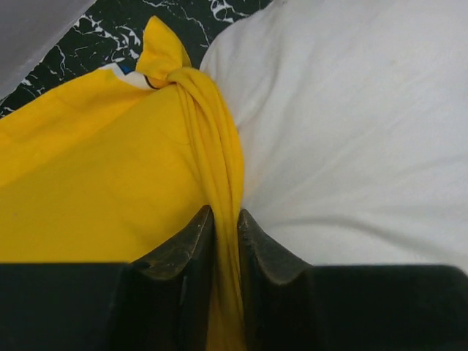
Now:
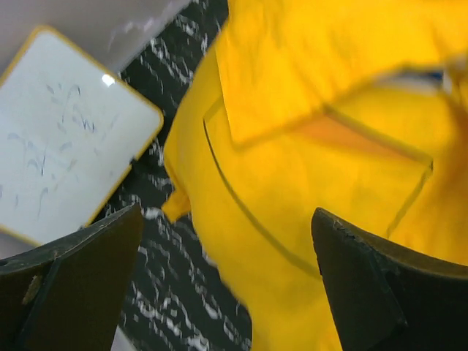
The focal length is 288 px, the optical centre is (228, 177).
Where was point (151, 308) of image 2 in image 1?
out of view
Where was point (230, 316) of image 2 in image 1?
out of view
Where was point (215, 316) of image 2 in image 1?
out of view
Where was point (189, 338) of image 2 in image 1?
out of view
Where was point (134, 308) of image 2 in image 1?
out of view
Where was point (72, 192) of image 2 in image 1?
out of view
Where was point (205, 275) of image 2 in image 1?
out of view
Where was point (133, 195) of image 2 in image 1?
out of view
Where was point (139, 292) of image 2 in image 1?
out of view
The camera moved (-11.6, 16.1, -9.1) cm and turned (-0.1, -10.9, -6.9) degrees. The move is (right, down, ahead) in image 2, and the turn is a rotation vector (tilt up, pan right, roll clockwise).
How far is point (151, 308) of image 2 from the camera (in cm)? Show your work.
In image 1: out of view, so can't triangulate
Estimated depth ≈ 47.9 cm
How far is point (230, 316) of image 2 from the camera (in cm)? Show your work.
In image 1: out of view, so can't triangulate
Estimated depth ≈ 45.5 cm
